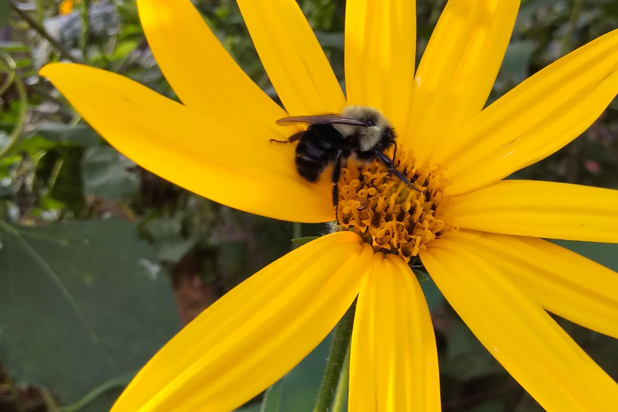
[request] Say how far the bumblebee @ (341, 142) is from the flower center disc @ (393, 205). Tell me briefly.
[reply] Close to 11 mm.
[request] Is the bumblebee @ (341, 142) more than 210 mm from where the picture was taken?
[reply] No.
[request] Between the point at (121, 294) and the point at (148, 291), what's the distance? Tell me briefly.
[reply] Estimated: 4 mm.
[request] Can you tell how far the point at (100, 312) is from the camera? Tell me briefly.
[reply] I'd estimate 110 mm.
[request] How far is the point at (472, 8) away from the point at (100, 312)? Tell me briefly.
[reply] Best guess: 70 mm.
